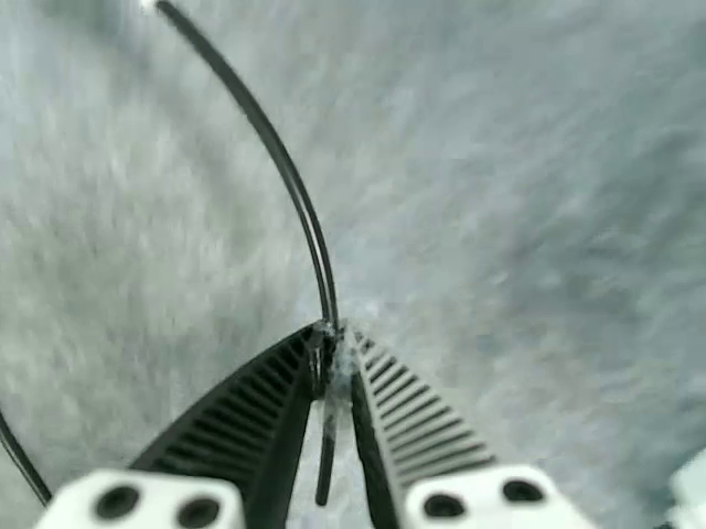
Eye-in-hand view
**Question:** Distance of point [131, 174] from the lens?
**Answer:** Approximately 16 cm.

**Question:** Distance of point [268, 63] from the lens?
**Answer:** Approximately 14 cm.

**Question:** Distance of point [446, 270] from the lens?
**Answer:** Approximately 15 cm.

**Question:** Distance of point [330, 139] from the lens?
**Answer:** Approximately 15 cm.

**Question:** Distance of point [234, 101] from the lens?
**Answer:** Approximately 15 cm.

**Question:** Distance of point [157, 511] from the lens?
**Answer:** Approximately 7 cm.

